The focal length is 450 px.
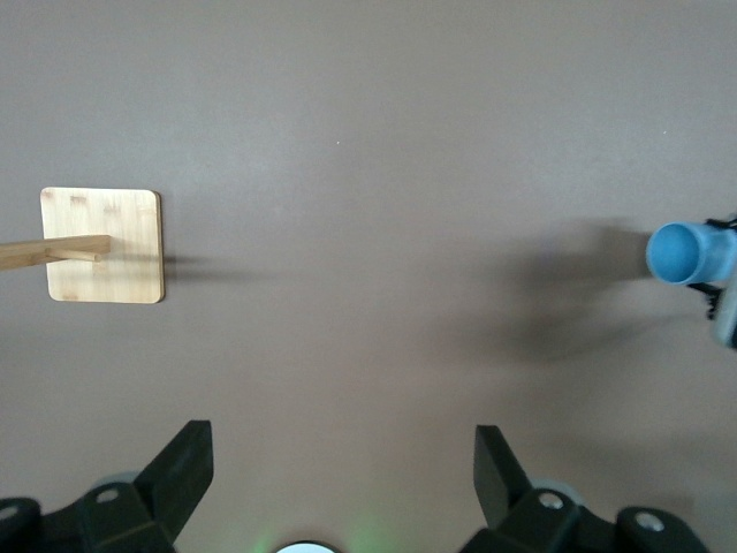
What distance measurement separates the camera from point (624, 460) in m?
0.69

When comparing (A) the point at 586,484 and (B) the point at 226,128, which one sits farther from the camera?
(A) the point at 586,484

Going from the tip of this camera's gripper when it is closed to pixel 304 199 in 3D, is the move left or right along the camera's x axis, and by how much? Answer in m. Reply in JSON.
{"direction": "left", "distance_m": 0.085}

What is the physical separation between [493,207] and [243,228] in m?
0.36

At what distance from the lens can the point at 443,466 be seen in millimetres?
691

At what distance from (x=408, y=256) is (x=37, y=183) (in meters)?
0.53

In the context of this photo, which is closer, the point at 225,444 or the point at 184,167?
the point at 184,167

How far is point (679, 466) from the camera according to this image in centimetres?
69.7

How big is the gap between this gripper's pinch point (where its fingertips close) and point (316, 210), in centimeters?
49.8

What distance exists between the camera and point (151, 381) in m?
0.66

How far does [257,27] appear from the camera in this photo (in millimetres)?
592

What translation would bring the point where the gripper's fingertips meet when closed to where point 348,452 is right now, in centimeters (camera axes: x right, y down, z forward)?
(-2.6, 20.0, 52.1)

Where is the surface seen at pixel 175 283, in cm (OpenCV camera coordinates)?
(-28.4, 0.4, 64.2)

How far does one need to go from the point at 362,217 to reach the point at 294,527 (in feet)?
1.63

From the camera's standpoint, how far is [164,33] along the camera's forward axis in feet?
1.94

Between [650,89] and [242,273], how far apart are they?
627 mm

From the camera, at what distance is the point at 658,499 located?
705 millimetres

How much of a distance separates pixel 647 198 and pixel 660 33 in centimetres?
22.0

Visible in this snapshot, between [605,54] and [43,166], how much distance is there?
0.79 m

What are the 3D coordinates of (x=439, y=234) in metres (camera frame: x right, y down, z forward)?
(0.096, -0.067, 0.638)

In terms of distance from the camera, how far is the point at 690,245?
470mm

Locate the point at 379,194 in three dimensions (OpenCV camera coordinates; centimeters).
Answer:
(1.0, -12.3, 62.8)

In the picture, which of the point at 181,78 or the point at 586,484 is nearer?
the point at 181,78

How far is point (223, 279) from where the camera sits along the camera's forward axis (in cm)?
64.3

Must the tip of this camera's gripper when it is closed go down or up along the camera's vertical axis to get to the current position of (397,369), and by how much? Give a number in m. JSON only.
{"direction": "down", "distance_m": 0.069}
